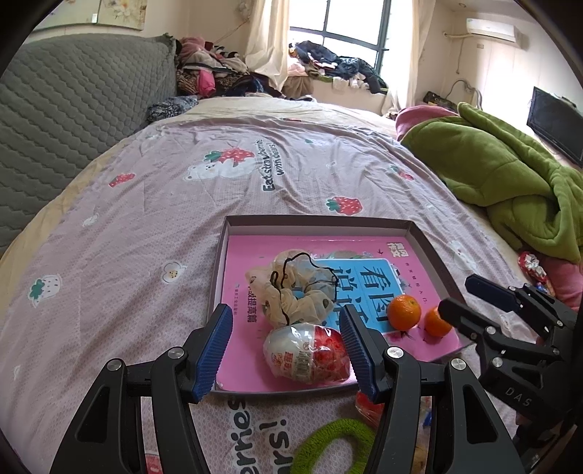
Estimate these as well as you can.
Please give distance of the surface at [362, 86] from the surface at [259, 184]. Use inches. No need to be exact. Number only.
106

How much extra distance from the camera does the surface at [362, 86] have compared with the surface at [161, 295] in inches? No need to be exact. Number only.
74

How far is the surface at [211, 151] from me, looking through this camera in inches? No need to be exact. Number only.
20

